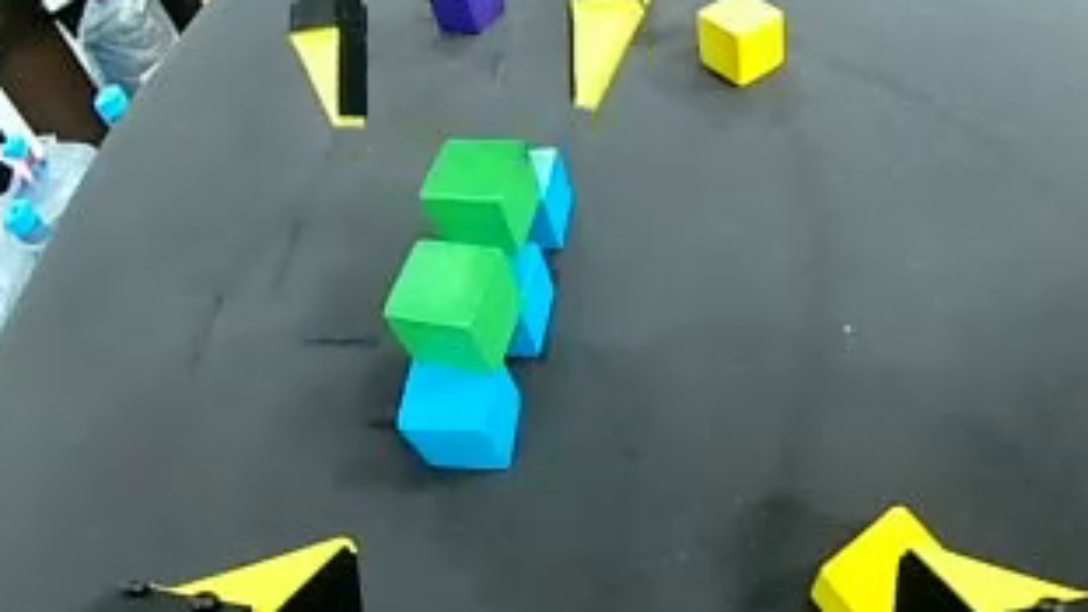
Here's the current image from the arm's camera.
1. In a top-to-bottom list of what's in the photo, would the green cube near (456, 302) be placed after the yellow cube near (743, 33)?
Yes.
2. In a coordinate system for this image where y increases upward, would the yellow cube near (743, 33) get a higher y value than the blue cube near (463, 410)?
Yes.
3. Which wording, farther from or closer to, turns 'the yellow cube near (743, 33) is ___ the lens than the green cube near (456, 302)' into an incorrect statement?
Closer to.
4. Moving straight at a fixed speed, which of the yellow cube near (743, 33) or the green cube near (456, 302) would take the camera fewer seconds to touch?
The green cube.
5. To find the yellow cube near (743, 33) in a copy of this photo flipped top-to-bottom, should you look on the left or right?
Right.
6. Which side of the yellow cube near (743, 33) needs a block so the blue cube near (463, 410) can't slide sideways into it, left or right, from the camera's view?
Left.
